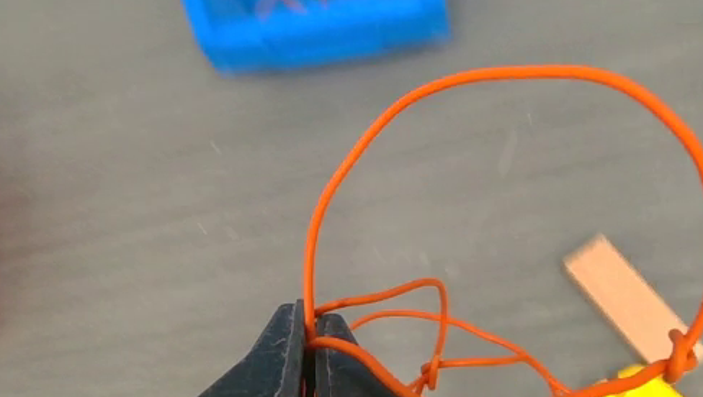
Compare the depth of the spot at pixel x=464, y=5 and the spot at pixel x=313, y=390; which is closer to the camera? Tell me briefly.
=> the spot at pixel x=313, y=390
Please estimate how far the spot at pixel x=356, y=22 lies from the spot at pixel x=81, y=288. Tell me briefly.
=> My estimate is 25.1 centimetres.
Tell me the distance between the spot at pixel x=313, y=390 and the spot at pixel x=307, y=122. Tell me briefly.
=> roughly 32.4 centimetres
Give me the range from the camera to the spot at pixel x=72, y=261. Tell me briefly.
=> The camera is 42.2 centimetres from the spot at pixel x=72, y=261.
